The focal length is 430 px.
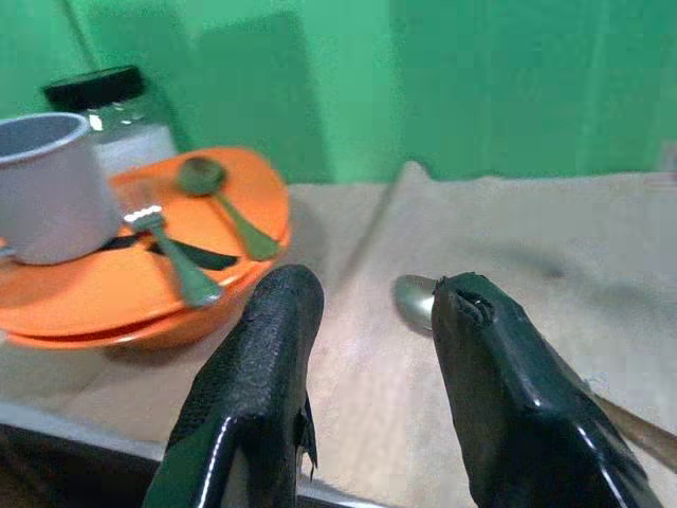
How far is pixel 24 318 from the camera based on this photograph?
0.239 m

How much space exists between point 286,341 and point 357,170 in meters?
0.390

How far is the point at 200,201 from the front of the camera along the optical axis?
0.329 m

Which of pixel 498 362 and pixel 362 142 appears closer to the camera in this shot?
pixel 498 362

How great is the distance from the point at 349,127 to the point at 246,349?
1.259ft

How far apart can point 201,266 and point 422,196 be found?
21.6 centimetres

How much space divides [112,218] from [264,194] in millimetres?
107

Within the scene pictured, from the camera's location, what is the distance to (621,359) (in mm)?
223

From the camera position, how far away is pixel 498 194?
1.265ft

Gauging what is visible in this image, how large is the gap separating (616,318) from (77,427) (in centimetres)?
31.8

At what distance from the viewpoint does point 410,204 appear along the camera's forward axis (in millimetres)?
385

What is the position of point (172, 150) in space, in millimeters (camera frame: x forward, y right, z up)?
(461, -181, 111)

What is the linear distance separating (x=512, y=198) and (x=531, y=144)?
0.182 feet

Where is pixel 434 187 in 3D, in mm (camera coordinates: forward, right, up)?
(404, 87, 62)

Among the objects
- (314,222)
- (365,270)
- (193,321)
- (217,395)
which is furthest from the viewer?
(314,222)

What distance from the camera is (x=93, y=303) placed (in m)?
0.247

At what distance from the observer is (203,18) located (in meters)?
0.405

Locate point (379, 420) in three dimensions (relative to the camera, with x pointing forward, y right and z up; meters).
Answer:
(0.217, 0.019, -0.084)

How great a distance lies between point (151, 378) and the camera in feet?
0.878

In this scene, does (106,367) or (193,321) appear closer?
(193,321)

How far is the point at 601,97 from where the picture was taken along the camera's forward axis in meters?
0.353

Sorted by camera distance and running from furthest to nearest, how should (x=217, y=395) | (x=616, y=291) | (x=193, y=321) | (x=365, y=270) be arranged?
(x=365, y=270)
(x=616, y=291)
(x=193, y=321)
(x=217, y=395)
